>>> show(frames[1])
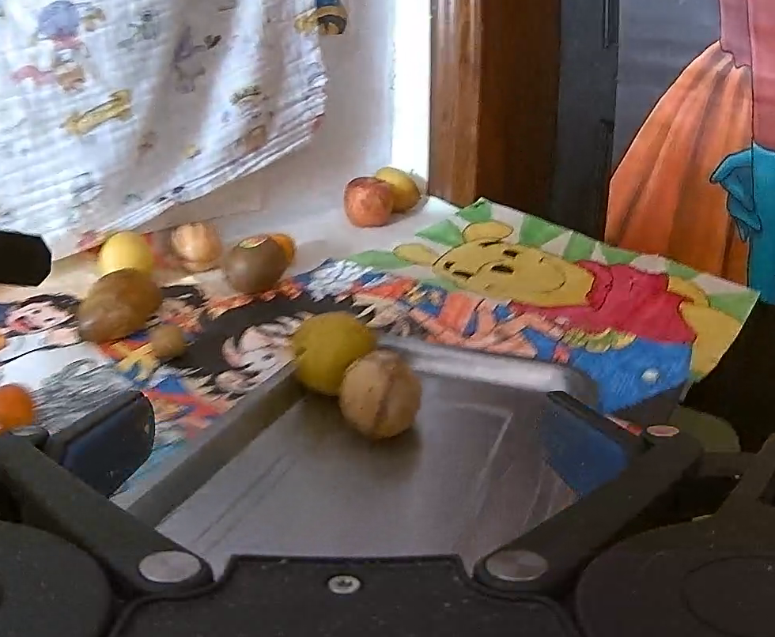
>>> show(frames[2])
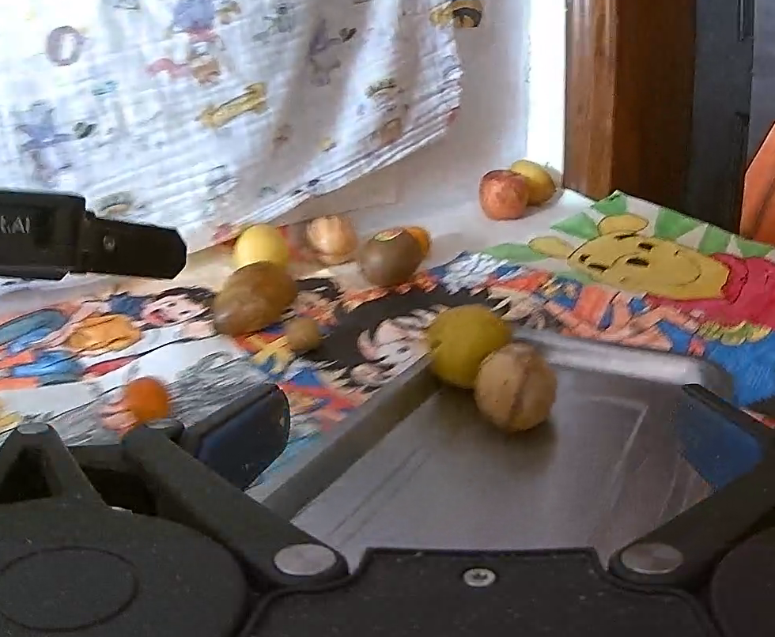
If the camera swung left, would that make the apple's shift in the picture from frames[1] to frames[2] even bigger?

Yes.

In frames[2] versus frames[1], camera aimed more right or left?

Left.

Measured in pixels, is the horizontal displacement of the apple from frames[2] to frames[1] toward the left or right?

Left.

